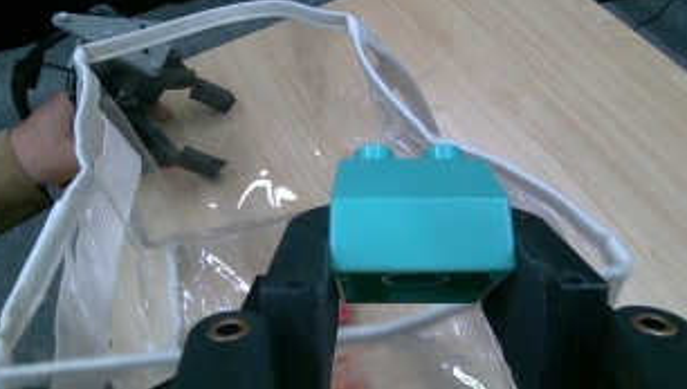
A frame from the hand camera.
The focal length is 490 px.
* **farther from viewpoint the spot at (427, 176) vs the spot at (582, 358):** the spot at (427, 176)
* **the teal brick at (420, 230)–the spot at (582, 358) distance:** 3 cm
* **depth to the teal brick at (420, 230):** 9 cm
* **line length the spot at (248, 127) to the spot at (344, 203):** 41 cm
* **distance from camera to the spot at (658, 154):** 43 cm
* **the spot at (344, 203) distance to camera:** 9 cm
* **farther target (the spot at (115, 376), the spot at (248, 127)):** the spot at (248, 127)
